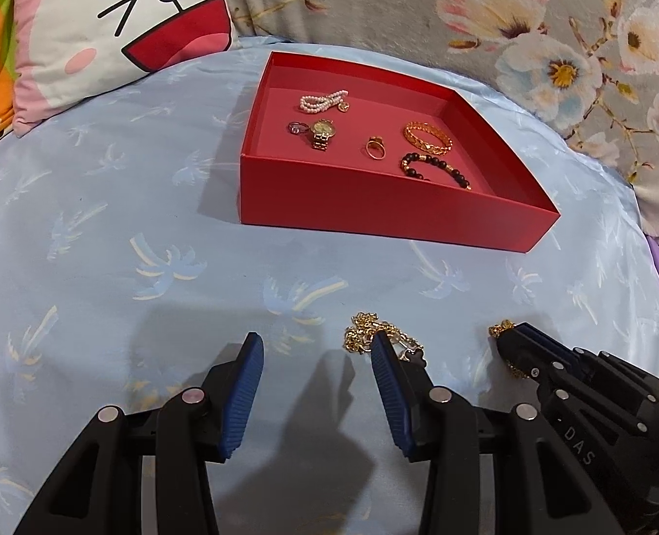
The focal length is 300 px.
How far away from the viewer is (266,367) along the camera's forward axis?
0.423 feet

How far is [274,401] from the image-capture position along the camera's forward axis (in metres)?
0.120

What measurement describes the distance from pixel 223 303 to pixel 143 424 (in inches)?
3.19

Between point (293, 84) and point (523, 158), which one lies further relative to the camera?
point (523, 158)

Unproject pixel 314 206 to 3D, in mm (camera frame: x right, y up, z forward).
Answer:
(-8, 34, 168)

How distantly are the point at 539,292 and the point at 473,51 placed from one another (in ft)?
1.402

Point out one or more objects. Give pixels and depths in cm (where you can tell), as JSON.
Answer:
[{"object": "floral blanket", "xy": [559, 40]}, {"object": "red box", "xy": [388, 216], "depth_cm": 18.0}, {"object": "cat-face cushion", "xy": [120, 27]}, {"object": "black clover", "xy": [364, 333], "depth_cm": 15.0}]

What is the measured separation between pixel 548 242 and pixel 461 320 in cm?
17.7

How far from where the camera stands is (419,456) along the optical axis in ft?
0.216

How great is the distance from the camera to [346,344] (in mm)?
144

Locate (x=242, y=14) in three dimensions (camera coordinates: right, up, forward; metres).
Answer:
(-0.151, 0.457, 0.382)

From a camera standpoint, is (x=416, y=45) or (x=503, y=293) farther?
(x=416, y=45)

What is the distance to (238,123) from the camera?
0.245 meters

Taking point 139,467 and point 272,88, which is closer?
point 139,467

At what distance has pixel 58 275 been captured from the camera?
0.122m

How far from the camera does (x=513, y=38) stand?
0.317 metres

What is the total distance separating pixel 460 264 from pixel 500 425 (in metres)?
0.144

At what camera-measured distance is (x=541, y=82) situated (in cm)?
36.3
